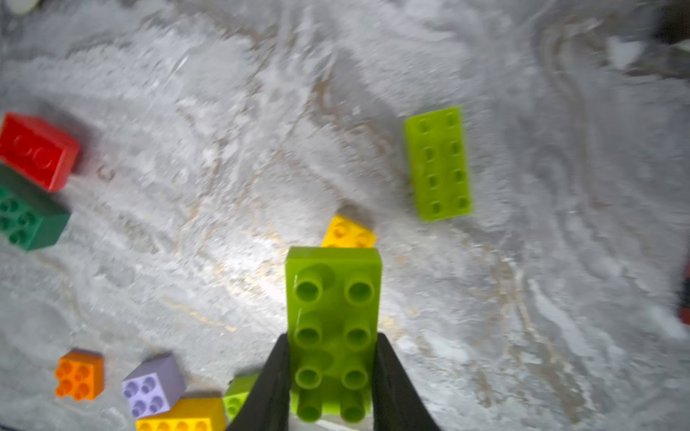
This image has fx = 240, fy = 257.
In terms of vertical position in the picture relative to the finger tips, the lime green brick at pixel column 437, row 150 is further up.
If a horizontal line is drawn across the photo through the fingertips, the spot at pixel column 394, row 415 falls below it.
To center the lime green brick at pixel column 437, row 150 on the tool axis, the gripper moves 2.6 in to the right and 2.0 in up.
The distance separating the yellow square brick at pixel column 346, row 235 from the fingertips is 2.9 in.
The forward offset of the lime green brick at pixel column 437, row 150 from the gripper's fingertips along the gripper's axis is 3.8 in.
